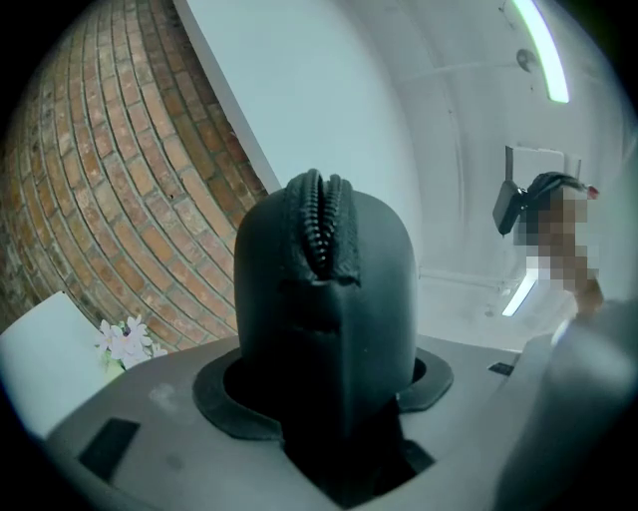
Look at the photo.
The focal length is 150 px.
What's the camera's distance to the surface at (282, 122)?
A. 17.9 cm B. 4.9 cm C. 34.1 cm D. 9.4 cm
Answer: C
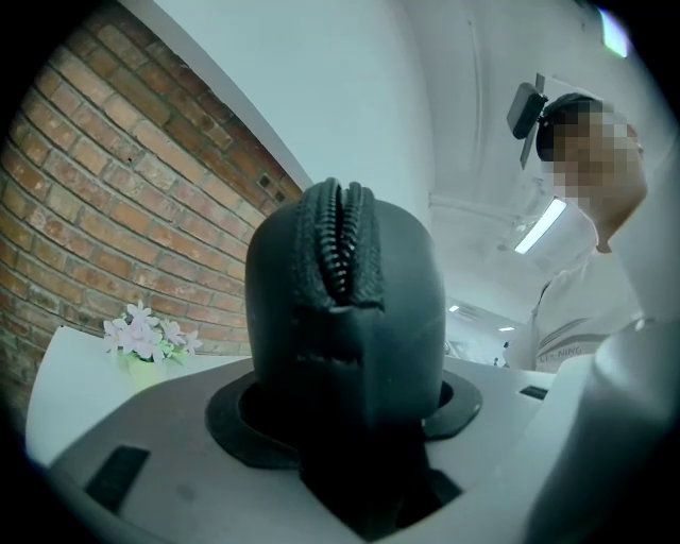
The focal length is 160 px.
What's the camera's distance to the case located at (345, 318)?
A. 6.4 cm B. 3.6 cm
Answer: A
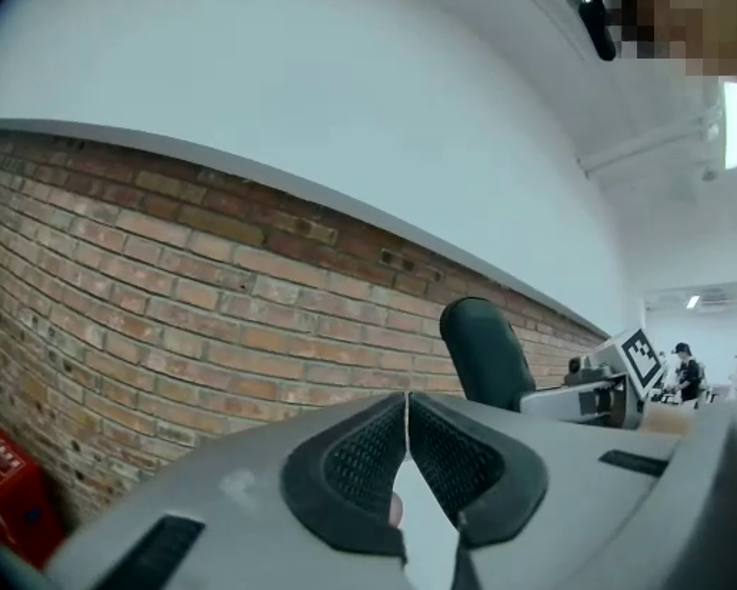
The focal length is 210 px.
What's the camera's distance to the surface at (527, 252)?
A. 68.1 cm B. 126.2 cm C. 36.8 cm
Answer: A
